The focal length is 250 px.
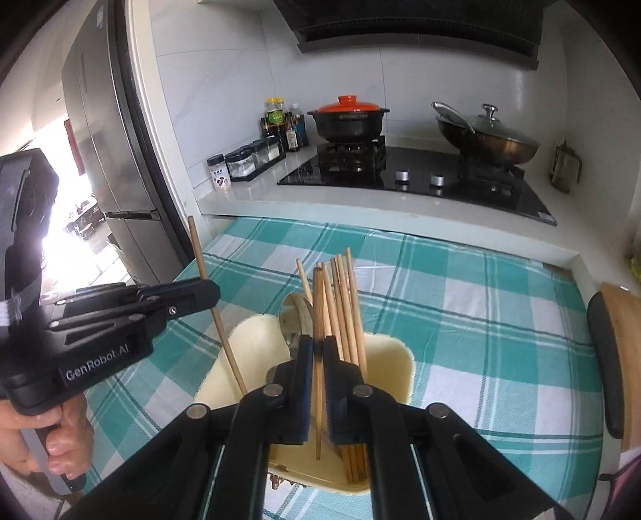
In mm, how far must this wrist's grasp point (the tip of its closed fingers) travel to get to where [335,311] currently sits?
58

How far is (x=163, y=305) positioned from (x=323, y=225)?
45.4 centimetres

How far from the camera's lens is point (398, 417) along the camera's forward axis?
0.06 meters

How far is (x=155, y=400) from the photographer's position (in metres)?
0.28

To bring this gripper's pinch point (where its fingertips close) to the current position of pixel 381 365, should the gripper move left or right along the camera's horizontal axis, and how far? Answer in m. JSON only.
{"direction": "right", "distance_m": 0.054}

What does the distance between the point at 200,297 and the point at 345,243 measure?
37.8 cm

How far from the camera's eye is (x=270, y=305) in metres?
0.40

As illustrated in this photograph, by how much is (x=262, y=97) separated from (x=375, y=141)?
0.54 meters

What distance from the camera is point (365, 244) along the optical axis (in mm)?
475

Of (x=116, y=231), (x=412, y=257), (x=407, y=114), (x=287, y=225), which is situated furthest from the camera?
(x=116, y=231)

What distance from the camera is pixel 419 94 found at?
67.0cm

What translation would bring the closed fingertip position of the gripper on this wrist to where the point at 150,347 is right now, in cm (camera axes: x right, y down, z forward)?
(-7.3, -0.6, -4.3)

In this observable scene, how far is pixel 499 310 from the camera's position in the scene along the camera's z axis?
0.32 meters

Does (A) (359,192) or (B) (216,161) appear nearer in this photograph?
(A) (359,192)

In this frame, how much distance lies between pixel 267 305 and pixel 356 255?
7.52 inches

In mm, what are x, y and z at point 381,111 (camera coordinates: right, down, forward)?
(187, -475, 574)

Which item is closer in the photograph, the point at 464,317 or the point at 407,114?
the point at 464,317

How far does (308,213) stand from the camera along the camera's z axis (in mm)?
547

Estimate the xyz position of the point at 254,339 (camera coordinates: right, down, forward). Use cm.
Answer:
(-5.7, 5.9, 22.1)

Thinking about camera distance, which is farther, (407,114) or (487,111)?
(407,114)

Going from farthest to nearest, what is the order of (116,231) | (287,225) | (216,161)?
(116,231) → (216,161) → (287,225)

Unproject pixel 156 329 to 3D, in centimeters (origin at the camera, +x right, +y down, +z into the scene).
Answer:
(-7.7, 2.5, 9.9)

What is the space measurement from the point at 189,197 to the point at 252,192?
0.673 ft

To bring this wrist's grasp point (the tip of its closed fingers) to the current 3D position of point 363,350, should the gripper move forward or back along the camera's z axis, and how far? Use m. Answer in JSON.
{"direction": "forward", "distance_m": 0.059}

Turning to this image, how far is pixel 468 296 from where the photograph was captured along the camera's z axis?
0.35 m

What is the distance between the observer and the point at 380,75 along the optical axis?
2.216 ft

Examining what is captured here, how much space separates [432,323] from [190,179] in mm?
722
